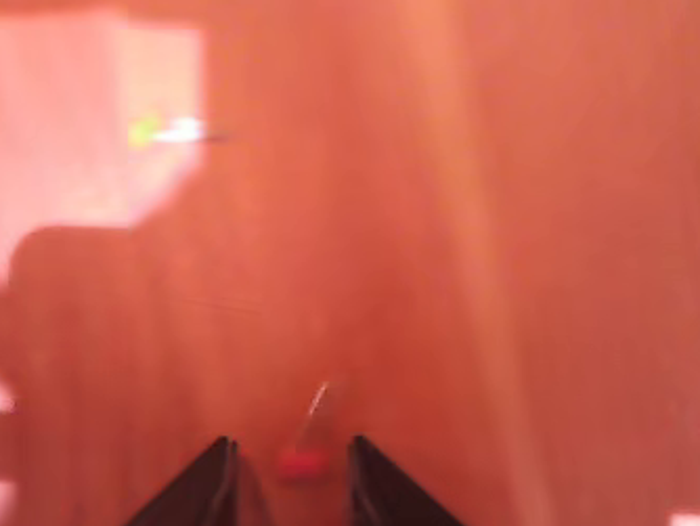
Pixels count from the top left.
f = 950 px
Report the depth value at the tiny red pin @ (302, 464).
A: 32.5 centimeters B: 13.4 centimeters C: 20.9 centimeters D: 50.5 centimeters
B
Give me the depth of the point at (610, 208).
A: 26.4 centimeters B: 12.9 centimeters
B
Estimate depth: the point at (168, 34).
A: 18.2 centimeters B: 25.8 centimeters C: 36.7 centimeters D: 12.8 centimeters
D
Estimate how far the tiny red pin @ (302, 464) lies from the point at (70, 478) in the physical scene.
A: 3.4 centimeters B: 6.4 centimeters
A
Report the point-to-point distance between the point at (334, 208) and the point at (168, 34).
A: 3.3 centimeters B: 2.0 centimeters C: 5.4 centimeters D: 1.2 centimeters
A
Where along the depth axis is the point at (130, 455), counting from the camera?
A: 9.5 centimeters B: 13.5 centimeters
B
